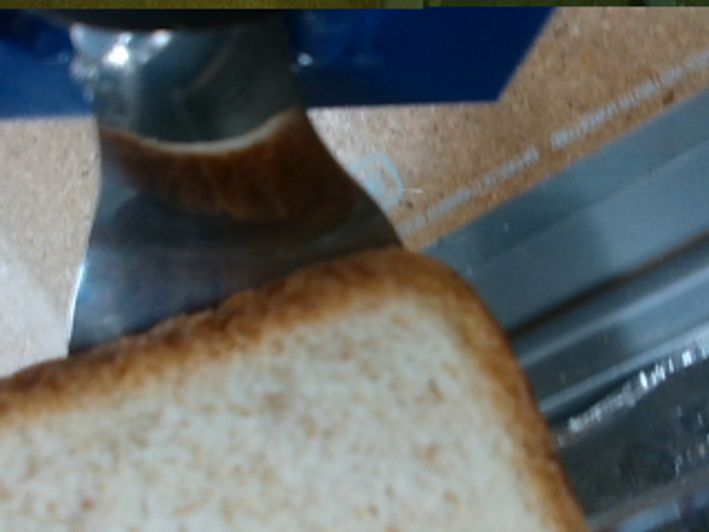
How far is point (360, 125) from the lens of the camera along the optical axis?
0.647 feet

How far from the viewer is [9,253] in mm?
221

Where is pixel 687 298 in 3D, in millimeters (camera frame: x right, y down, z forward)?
(54, 6, 114)

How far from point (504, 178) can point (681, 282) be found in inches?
3.35

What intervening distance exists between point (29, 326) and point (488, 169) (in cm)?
15.7

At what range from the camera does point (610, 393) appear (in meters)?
0.114

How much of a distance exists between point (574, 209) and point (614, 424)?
0.039 metres

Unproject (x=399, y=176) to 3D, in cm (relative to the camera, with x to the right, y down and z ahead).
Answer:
(1.0, -2.6, 19.9)

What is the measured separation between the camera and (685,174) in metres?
0.123

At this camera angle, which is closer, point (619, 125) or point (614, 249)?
point (614, 249)

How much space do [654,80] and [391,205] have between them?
7.9 centimetres

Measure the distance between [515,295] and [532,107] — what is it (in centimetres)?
8.0

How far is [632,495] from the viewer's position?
0.432ft

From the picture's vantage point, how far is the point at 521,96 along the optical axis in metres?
0.190

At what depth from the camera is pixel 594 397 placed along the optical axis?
11.6 centimetres

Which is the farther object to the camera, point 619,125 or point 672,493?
point 619,125

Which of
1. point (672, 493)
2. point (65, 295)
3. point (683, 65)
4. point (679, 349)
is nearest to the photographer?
point (679, 349)

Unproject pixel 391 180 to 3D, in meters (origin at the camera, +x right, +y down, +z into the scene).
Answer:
(0.008, -0.024, 0.199)

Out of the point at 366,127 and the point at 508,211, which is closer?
the point at 508,211

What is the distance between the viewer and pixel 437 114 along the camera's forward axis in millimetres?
193

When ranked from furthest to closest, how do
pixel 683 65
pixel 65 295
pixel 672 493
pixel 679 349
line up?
pixel 65 295 → pixel 683 65 → pixel 672 493 → pixel 679 349

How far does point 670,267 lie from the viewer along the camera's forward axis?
11.9cm

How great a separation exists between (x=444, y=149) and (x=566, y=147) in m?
0.034
